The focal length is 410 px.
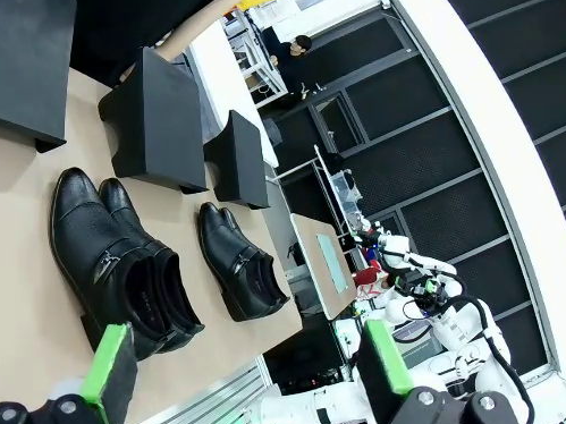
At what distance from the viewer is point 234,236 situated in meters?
0.868

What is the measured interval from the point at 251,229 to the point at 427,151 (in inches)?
146.91

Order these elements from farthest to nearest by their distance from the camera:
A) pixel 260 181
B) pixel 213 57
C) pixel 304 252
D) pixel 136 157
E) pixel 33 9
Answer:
pixel 304 252
pixel 213 57
pixel 260 181
pixel 136 157
pixel 33 9

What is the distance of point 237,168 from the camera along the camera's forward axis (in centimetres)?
102.2

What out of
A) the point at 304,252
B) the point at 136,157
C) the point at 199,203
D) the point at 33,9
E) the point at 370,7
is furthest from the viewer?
the point at 370,7

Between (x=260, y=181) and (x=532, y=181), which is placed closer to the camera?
(x=260, y=181)

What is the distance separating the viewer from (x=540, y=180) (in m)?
3.593

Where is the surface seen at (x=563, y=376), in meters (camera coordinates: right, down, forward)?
(2.761, 1.568, 3.115)

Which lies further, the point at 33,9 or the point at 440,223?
the point at 440,223

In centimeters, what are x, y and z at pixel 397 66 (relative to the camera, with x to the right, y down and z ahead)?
(138.4, -172.8, 457.8)

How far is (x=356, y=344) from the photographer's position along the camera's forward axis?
2.069 metres

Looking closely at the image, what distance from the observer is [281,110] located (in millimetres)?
5114

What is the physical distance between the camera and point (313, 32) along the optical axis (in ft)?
15.434

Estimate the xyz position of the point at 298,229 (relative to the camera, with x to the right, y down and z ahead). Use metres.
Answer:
(0.083, 0.091, 2.135)

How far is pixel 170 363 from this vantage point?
58.5 cm

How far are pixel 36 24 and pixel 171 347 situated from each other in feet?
1.529

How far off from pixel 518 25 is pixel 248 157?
427.7 centimetres

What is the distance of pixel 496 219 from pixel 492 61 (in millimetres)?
1696

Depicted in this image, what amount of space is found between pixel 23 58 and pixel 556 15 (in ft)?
16.749

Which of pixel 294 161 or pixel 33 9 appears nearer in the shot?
pixel 33 9

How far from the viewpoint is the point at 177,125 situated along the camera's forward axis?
754 mm

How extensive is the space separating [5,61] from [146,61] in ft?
1.078

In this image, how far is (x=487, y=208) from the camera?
4.068 m
